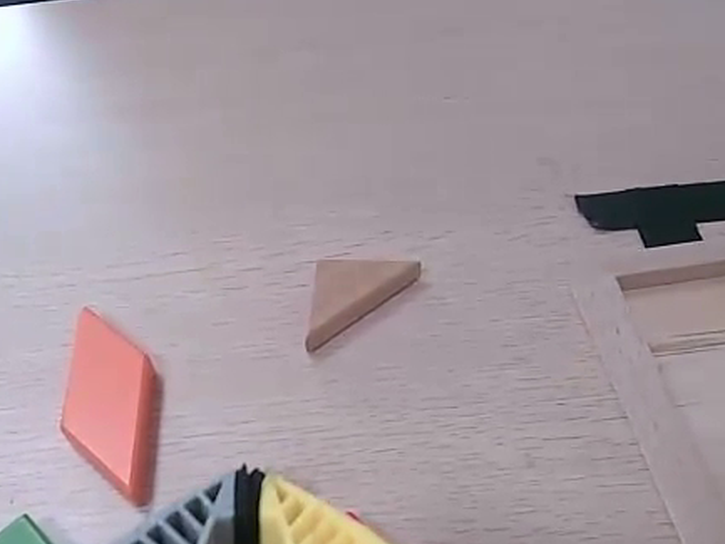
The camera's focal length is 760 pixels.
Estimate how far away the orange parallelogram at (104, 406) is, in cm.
23.0
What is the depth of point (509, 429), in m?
0.217
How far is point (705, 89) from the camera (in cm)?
28.8
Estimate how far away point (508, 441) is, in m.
0.215
